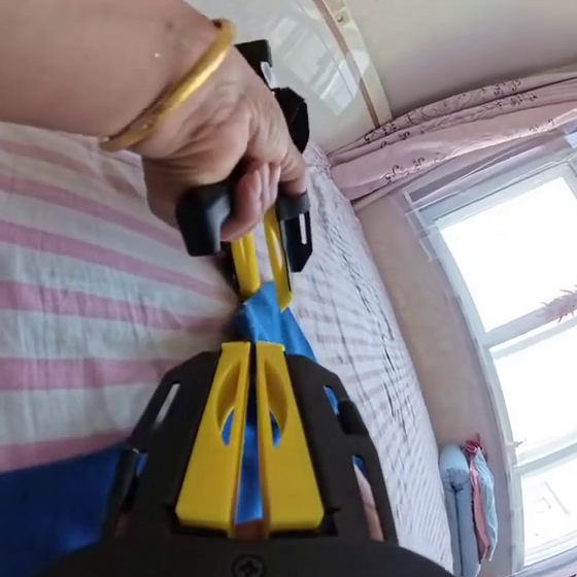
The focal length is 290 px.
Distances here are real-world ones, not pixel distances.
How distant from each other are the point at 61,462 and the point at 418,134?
9.669ft

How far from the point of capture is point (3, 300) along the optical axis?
0.420 ft

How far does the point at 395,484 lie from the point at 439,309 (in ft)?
6.541

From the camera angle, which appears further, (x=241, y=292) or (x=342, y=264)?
(x=342, y=264)

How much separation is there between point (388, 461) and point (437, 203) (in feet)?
8.754

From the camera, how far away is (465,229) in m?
2.662

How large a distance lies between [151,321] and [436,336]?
2507 millimetres

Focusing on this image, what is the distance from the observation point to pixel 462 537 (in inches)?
49.15

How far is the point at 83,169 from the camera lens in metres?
0.239

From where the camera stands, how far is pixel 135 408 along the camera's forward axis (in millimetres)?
181

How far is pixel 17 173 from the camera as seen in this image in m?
0.167

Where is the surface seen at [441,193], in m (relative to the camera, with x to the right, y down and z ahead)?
(1.455, -0.944, 2.553)

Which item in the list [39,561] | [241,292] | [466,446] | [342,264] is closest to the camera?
[39,561]

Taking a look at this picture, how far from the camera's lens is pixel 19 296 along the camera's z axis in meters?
0.139

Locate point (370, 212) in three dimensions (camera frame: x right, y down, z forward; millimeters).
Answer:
(787, -737, 2739)

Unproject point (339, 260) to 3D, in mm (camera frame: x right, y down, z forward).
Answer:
(201, -114, 1147)

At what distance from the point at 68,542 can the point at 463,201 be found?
10.757 ft

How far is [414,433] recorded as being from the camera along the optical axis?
1.135 metres

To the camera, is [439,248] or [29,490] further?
[439,248]

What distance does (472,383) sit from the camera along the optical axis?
6.854 feet

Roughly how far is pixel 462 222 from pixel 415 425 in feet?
7.508

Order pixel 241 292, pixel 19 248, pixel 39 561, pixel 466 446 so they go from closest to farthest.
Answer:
pixel 39 561 → pixel 19 248 → pixel 241 292 → pixel 466 446

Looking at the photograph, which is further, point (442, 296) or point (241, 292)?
point (442, 296)
